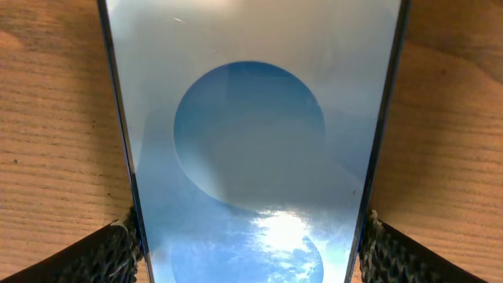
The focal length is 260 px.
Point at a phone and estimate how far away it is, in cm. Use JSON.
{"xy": [252, 78], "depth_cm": 6.9}
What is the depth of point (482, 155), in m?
0.084
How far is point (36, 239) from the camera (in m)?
0.100
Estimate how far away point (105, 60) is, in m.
0.075
